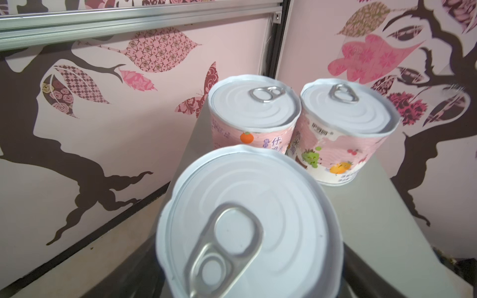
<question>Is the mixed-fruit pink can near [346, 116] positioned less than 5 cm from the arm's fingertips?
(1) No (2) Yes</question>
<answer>1</answer>
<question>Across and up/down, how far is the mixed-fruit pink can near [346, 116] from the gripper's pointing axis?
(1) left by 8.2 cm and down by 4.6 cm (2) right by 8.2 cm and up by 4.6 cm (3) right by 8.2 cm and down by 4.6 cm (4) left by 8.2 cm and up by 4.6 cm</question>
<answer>2</answer>
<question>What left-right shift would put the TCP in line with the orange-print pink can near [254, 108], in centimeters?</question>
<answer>Right by 1.2 cm</answer>
